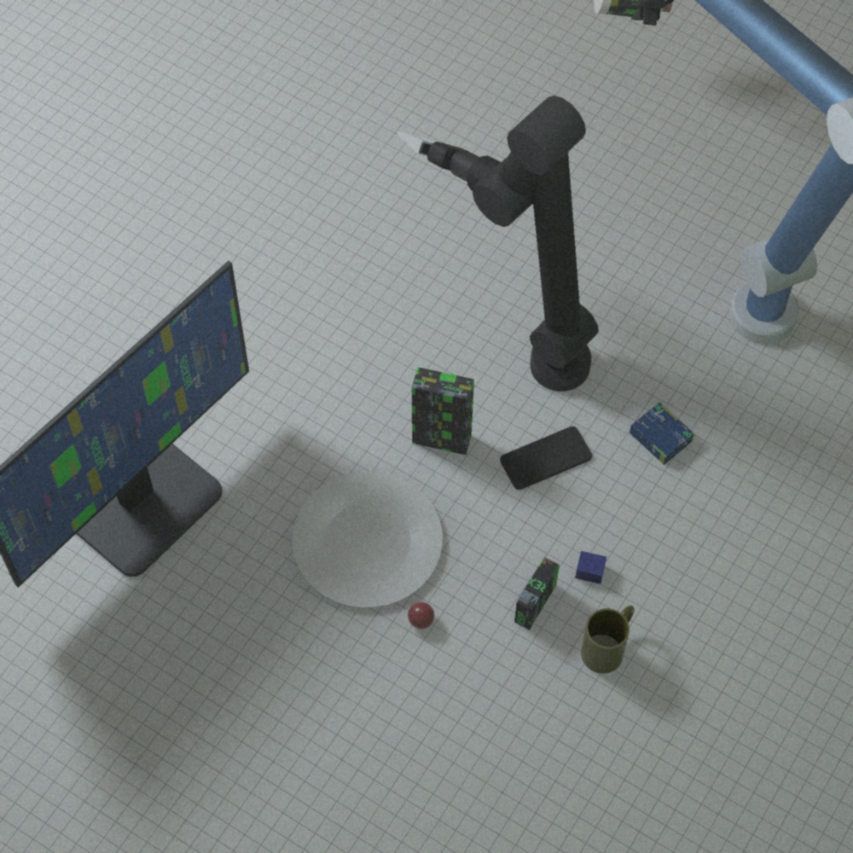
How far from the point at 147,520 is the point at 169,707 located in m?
0.321

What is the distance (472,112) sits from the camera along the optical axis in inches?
135.29

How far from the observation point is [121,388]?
272.4 centimetres

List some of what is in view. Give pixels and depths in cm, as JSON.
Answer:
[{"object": "phone", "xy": [545, 457], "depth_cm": 307.6}, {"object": "box", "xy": [661, 433], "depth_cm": 307.5}]

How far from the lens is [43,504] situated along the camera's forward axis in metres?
2.749

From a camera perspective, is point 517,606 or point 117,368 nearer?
point 117,368

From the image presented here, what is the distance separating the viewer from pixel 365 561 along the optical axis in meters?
2.989

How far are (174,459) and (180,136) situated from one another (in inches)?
26.60

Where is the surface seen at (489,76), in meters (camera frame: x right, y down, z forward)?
(0.117, -0.655, 3.477)

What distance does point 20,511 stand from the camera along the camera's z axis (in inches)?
106.50

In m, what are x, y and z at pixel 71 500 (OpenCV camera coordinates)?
(-0.537, 0.112, 2.812)

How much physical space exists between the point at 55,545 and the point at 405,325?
732 millimetres

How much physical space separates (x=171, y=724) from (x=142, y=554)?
0.292 metres

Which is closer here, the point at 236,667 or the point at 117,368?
the point at 117,368

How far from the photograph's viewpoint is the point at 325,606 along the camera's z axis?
9.696 feet

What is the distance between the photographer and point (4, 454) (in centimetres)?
308.7

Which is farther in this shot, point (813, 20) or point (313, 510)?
point (813, 20)

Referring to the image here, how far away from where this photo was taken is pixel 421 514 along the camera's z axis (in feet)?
9.911
